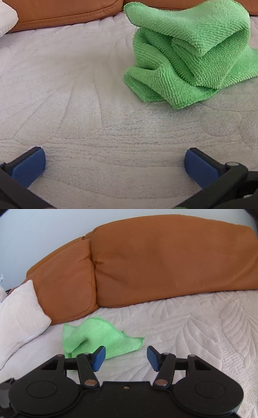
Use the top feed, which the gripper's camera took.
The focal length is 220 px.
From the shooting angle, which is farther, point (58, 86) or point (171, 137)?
point (58, 86)

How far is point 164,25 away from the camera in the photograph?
16.7 centimetres

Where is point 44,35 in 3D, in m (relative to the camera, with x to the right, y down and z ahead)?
(-0.129, -0.106, 0.307)

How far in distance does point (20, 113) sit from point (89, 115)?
0.062m

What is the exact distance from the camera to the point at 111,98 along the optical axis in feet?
0.620

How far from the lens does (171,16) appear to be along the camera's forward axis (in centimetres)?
17.3

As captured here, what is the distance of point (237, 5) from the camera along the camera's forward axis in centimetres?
17.3

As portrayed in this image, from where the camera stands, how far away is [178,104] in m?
0.170

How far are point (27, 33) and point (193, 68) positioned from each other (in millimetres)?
282

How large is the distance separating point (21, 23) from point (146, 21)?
0.813 feet

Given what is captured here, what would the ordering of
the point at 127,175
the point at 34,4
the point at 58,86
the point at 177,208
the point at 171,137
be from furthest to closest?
the point at 34,4 → the point at 58,86 → the point at 171,137 → the point at 127,175 → the point at 177,208

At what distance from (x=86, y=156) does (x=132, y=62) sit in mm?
125

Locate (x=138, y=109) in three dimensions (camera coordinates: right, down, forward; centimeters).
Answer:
(0.8, 0.4, 18.0)

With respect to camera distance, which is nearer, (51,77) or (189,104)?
(189,104)

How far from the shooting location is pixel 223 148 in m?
0.147

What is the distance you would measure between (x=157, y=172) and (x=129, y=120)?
4.9 cm

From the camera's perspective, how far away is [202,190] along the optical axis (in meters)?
0.075

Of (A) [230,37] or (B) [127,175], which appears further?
(A) [230,37]

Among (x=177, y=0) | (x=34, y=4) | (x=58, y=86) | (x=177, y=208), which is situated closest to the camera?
(x=177, y=208)

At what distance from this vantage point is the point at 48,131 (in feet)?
0.522

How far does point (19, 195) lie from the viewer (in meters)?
0.067

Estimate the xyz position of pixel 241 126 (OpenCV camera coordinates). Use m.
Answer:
(0.091, 0.018, 0.159)

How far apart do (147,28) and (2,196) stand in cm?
17.1
